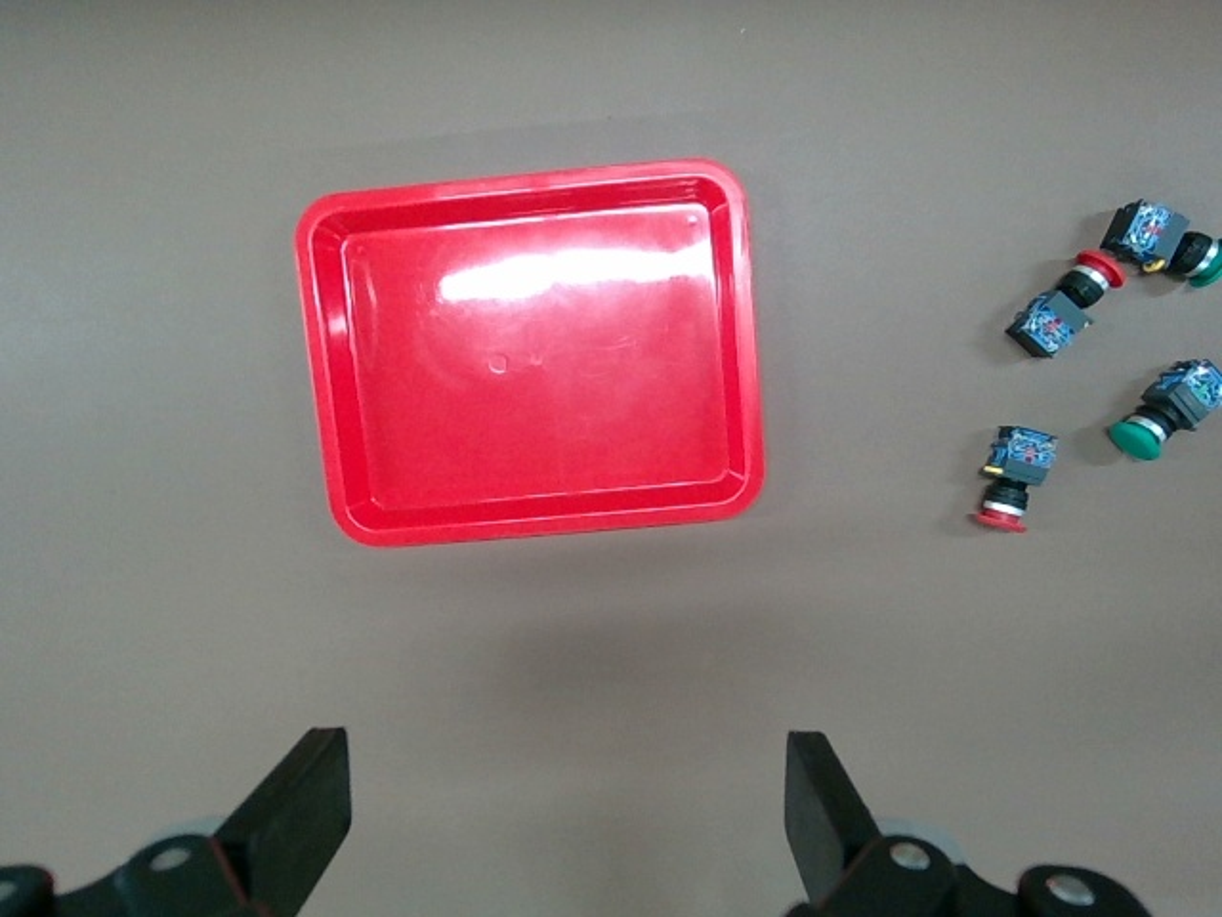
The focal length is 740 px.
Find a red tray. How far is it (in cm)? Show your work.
Location: (531, 342)
Endpoints: (313, 374), (752, 335)
Size in the image = √((752 − 313)² + (374 − 335)²) = 441 px
True size ≈ 32.8 cm
Depth = focal length × true size / size in the image = 740 × 32.8 / 441 = 55.0 cm
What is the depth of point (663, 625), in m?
0.599
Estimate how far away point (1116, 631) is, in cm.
59.4
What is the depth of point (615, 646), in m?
0.601
